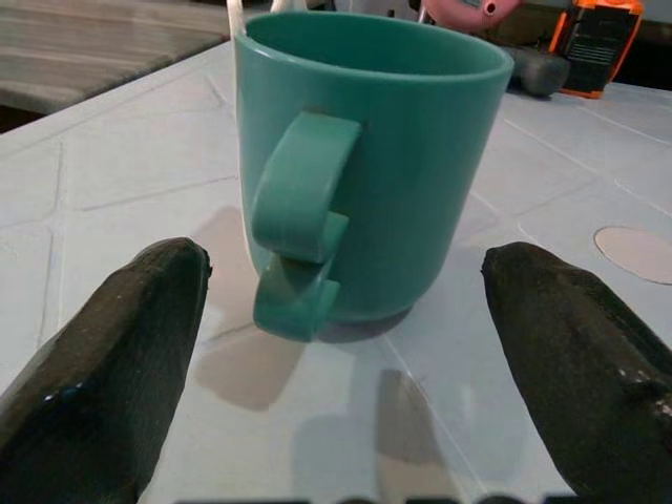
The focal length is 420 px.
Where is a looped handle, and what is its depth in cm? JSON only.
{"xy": [305, 189], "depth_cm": 8.6}
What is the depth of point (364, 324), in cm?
16.2
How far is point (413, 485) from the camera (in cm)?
11.8
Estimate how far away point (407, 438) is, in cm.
12.8
